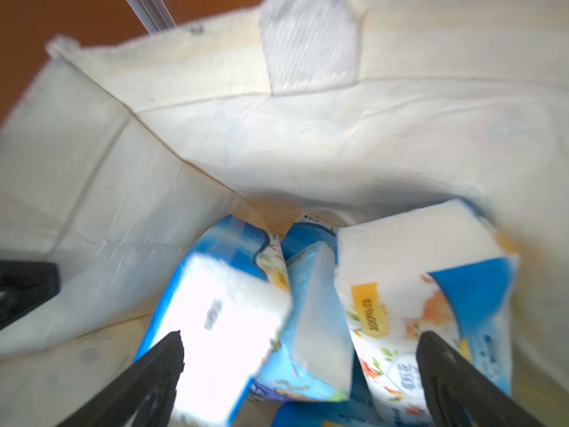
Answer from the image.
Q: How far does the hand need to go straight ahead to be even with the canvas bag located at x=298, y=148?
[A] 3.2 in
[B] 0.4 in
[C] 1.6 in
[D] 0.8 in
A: A
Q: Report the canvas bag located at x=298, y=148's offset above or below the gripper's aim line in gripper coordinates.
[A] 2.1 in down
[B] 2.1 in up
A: B
